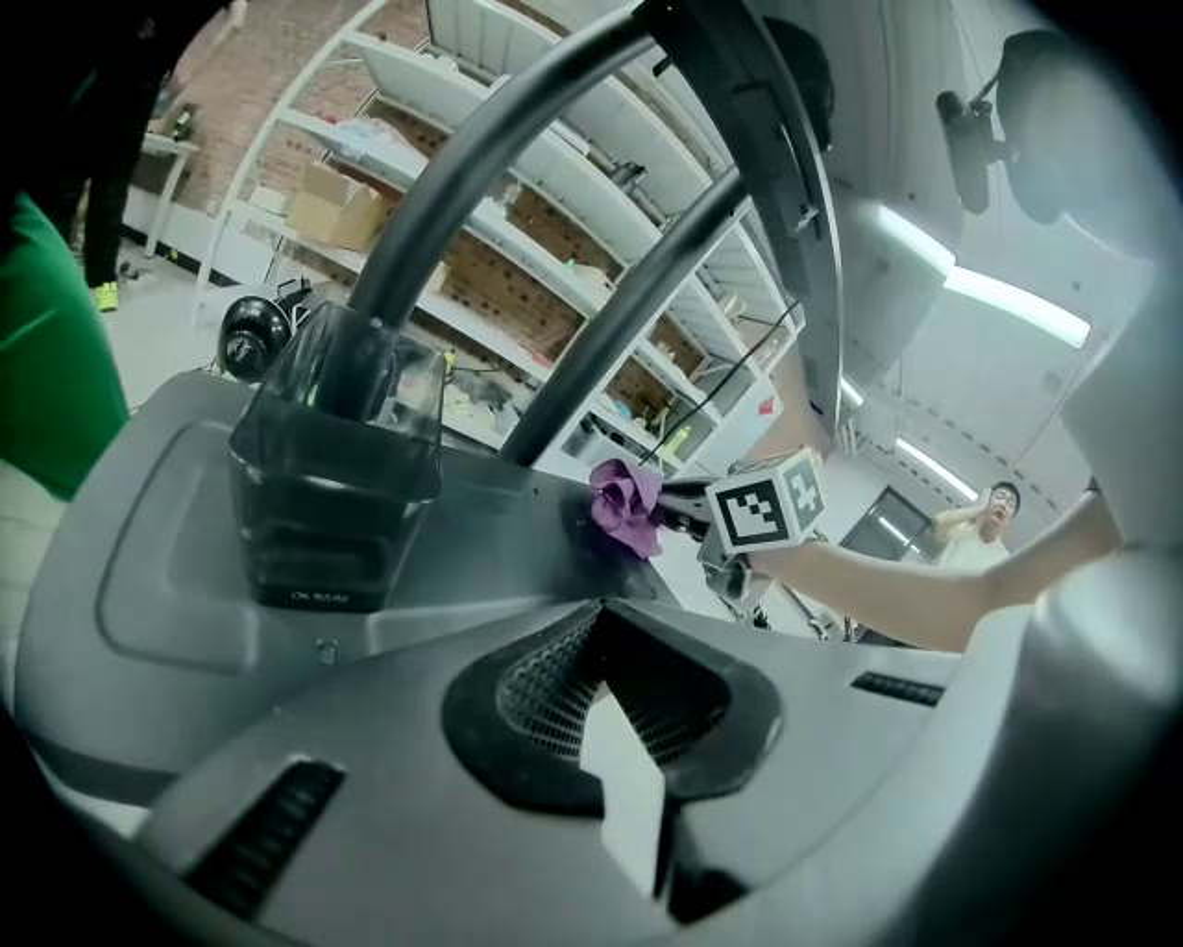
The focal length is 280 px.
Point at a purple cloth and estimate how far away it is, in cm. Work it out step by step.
Position in the image: (631, 489)
Edge pixels: (625, 461), (625, 544)
Size in pixels = 544 - 461 = 83 px
Real size ≈ 10.1 cm
Distance = focal length * real size / size in pixels = 280 * 10.1 / 83 = 34.1 cm
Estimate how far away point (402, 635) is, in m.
0.110
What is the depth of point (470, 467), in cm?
25.0
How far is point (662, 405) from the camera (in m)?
2.316
